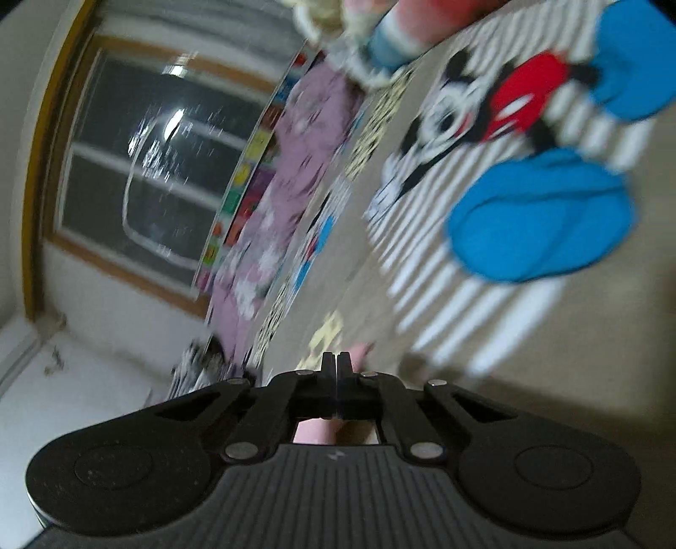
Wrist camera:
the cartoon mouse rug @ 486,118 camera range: 17.5 centimetres.
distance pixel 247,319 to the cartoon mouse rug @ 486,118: 143.6 centimetres.
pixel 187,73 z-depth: 133.6 centimetres.
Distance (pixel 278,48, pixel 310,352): 160.8 centimetres.
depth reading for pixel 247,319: 148.4 centimetres.
